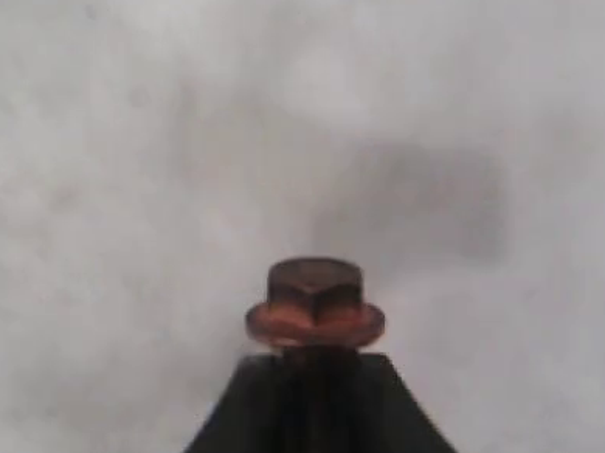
> Camera distance of the copper bolt at 315,304?
Roughly 4 inches from the viewpoint.
> Can you tell if the spot at pixel 286,186 is more than 8 inches away from the camera? Answer yes or no.
No
> How far does the camera sit from the spot at pixel 497,356?
6 inches.
> Looking at this photo, what's the depth of the spot at pixel 202,27?
6 inches.
> Give me the range from the camera to the spot at pixel 433,62.
Somewhere near 6 inches.
> the camera and the spot at pixel 539,393 less than 20 inches apart? Answer yes or no.
Yes
